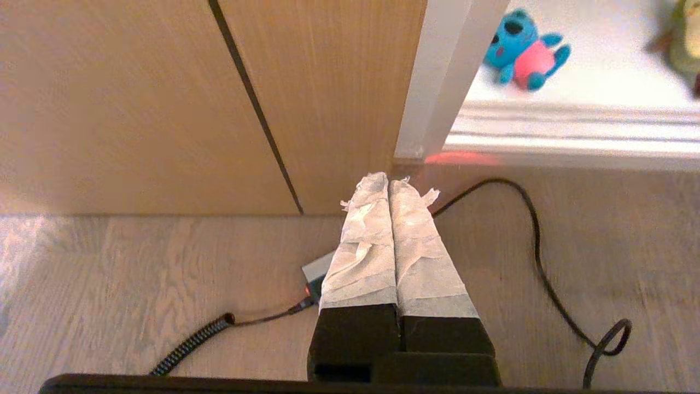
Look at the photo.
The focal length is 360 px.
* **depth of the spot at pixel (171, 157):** 48.6 cm
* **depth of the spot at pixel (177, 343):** 65.1 cm
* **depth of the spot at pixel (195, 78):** 33.8 cm
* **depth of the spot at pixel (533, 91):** 70.0 cm
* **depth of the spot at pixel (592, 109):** 73.2 cm
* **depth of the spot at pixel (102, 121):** 40.6 cm
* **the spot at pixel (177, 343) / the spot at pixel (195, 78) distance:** 52.0 cm
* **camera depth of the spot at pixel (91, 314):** 66.9 cm
